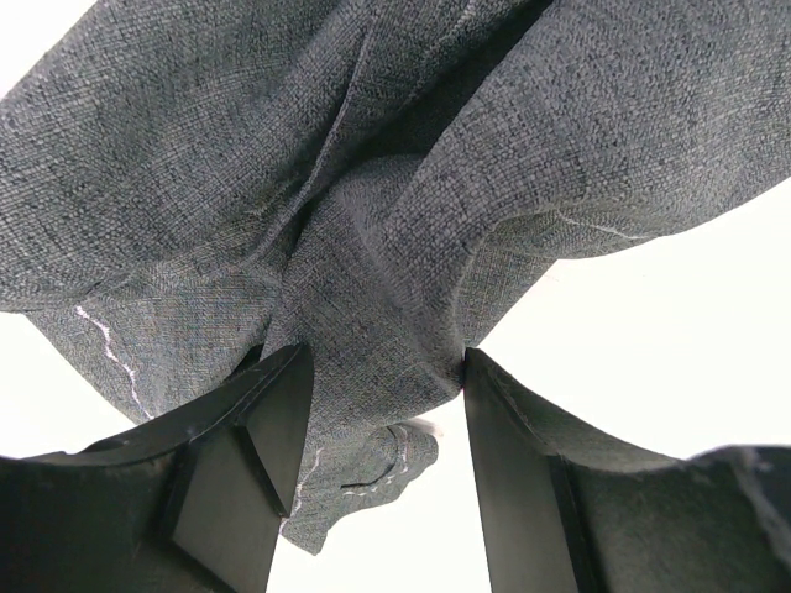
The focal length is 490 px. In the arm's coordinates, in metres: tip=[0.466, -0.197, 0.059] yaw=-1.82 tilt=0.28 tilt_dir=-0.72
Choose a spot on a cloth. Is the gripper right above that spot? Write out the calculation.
Cloth: at (350, 178)
Going straight down, the gripper lands at: (382, 347)
Gap right in the picture ≈ -0.006 m
Gap up in the picture ≈ 0.045 m
Picture right, in the arm's axes = (cos(yaw), sin(yaw)) = (cos(-1.82), sin(-1.82)) = (-0.247, -0.969)
Picture up, in the arm's axes = (-sin(yaw), cos(yaw)) = (0.969, -0.247)
Move = gap right · picture right + gap up · picture up = -0.006 · (-0.247, -0.969) + 0.045 · (0.969, -0.247) = (0.045, -0.005) m
Target = tip + move = (0.466, -0.197) + (0.045, -0.005) = (0.511, -0.202) m
Length of the move = √(0.045² + (-0.005)²) = 0.045 m
Lined up (within 0.02 m)? 0.045 ≥ 0.02, so no
